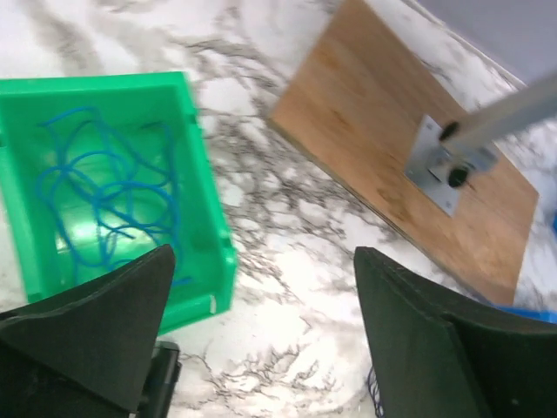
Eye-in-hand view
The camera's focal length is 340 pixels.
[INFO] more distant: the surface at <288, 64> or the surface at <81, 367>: surface at <288, 64>
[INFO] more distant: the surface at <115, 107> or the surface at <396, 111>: surface at <396, 111>
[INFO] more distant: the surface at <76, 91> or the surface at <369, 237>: surface at <369, 237>
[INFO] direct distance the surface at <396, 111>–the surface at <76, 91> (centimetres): 34.8
